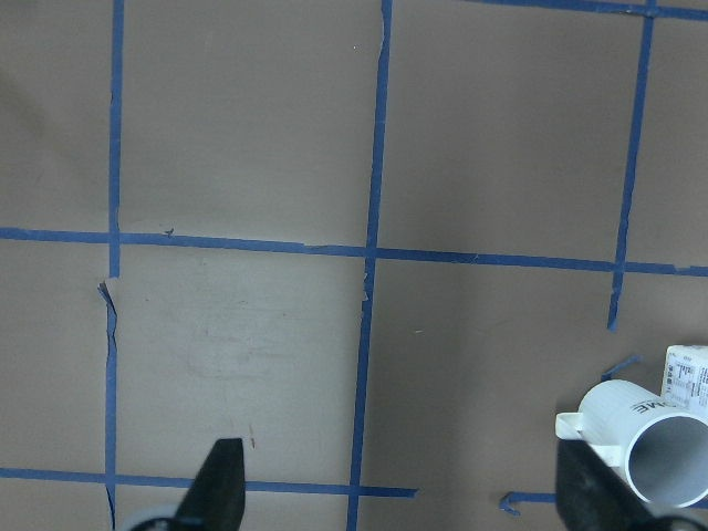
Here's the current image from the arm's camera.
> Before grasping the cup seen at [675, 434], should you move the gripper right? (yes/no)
Yes.
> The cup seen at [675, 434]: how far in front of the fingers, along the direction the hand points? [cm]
Roughly 28.9cm.
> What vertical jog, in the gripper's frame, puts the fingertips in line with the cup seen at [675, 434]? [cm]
Down 12.6cm.
